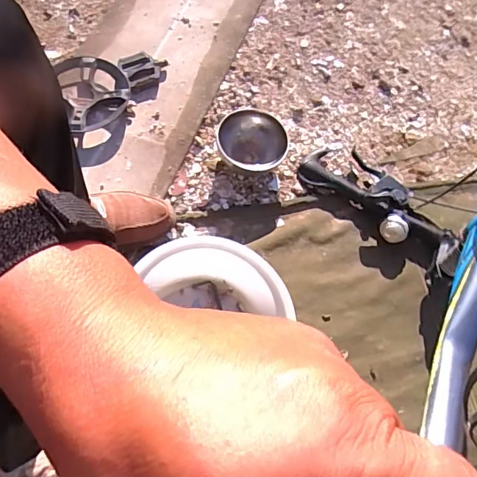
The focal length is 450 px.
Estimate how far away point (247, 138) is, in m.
0.789
